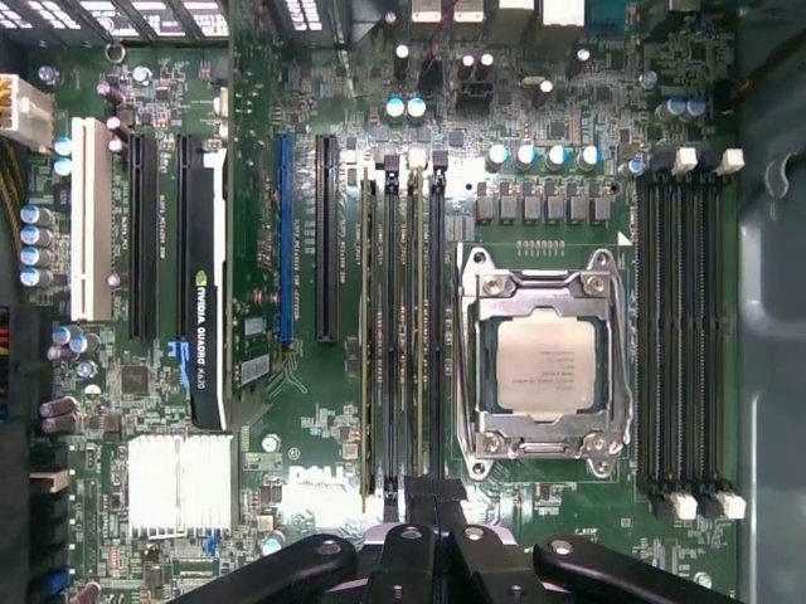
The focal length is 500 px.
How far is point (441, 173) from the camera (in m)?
0.21
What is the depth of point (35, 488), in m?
0.21
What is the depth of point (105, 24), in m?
0.21
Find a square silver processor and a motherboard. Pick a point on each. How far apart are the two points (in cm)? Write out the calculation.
Square silver processor: pixel (544, 393), depth ~ 21.8 cm
Motherboard: pixel (432, 246), depth ~ 22.3 cm
Offset in the image plane ~ 8.1 cm
Depth offset = 22.3 - 21.8 = 0.5 cm
Total distance = sqrt(offset in the image plane**2 + depth offset**2) = sqrt(8.1**2 + 0.5**2) = 8.1 cm
